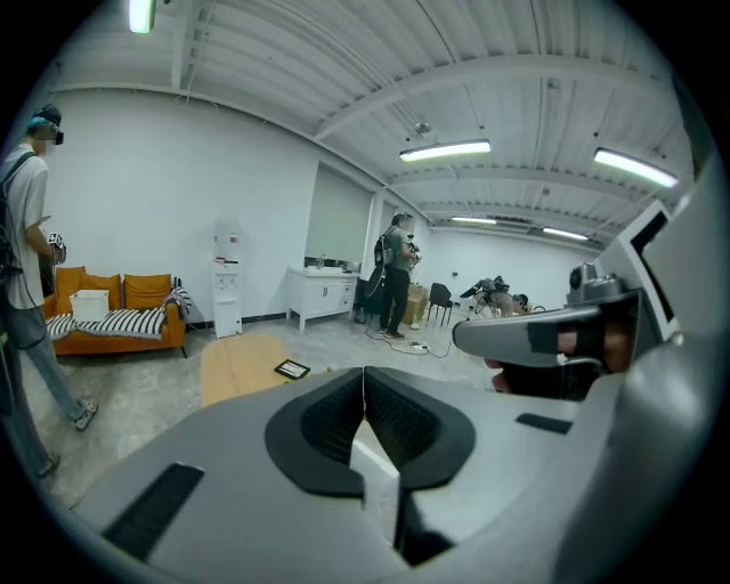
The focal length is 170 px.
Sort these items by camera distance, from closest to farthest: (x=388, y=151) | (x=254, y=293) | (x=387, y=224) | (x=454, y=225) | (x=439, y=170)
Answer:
(x=254, y=293) → (x=388, y=151) → (x=439, y=170) → (x=387, y=224) → (x=454, y=225)

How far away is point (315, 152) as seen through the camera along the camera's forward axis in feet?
6.87

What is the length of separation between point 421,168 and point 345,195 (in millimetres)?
1528

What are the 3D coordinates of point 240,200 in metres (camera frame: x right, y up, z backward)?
(-1.406, 0.998, -1.590)

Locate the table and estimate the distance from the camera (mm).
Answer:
(234, 363), 705 mm

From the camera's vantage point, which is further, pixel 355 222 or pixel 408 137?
pixel 355 222

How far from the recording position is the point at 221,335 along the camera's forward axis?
148.7cm

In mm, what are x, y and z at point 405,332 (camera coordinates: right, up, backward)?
(650, -700, -2580)

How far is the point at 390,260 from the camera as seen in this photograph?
218.1 centimetres

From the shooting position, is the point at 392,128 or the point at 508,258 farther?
the point at 508,258

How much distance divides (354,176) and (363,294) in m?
2.12

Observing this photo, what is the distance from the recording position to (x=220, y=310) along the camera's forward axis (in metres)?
1.46

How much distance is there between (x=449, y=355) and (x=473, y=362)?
0.32 m

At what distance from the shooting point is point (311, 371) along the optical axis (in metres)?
1.40

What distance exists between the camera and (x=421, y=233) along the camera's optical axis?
4998 millimetres

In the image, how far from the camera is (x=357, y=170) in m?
2.78

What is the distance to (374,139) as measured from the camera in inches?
82.33

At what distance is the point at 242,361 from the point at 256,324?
59.01 inches
